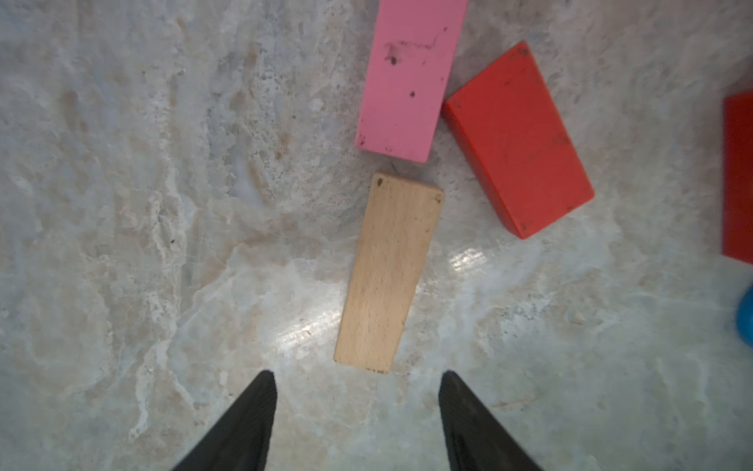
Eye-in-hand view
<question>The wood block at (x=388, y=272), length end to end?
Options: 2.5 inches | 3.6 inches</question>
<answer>3.6 inches</answer>
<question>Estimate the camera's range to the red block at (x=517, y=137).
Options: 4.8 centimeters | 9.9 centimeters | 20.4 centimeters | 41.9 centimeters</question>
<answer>9.9 centimeters</answer>
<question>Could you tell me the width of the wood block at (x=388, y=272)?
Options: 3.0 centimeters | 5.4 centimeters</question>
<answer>3.0 centimeters</answer>
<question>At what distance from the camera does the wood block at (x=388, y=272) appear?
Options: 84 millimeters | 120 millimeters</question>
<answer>120 millimeters</answer>
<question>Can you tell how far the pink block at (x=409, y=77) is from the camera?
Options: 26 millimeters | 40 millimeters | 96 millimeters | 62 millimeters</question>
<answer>96 millimeters</answer>
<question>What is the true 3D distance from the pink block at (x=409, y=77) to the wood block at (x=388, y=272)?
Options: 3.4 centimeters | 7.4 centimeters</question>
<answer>7.4 centimeters</answer>
